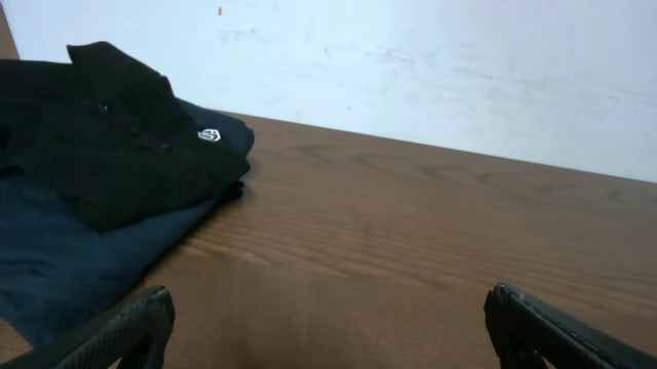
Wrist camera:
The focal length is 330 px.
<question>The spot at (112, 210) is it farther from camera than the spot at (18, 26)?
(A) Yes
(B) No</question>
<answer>B</answer>
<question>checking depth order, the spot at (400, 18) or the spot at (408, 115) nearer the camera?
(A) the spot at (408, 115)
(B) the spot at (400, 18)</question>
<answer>B</answer>
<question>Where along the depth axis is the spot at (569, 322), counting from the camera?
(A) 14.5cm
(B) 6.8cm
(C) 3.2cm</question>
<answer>B</answer>
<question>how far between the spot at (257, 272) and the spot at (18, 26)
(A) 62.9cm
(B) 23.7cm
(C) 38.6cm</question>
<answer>A</answer>
